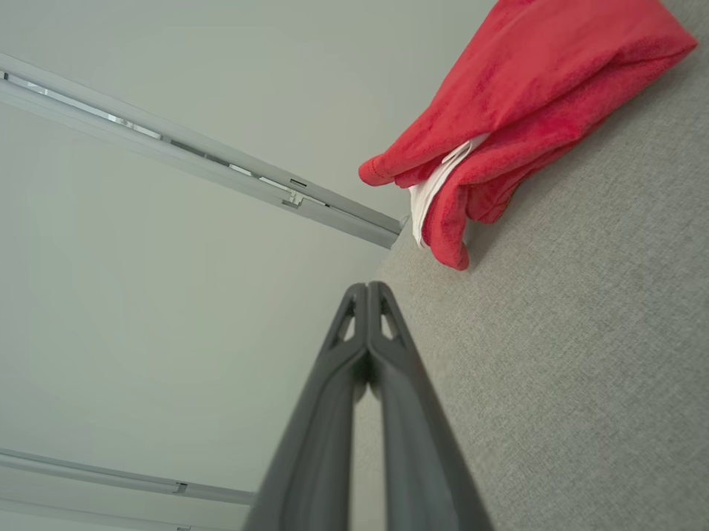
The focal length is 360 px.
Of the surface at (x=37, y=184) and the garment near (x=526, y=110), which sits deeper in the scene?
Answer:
I'd go with the surface at (x=37, y=184).
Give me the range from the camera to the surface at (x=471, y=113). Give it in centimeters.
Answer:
22.8 cm, roughly.
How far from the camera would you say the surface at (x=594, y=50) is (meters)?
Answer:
It's about 0.184 m away.
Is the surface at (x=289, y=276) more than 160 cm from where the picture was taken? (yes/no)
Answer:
no
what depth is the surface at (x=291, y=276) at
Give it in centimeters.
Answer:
It's about 81.1 cm away.
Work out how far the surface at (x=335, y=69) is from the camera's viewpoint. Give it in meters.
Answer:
The camera is 0.646 m from the surface at (x=335, y=69).
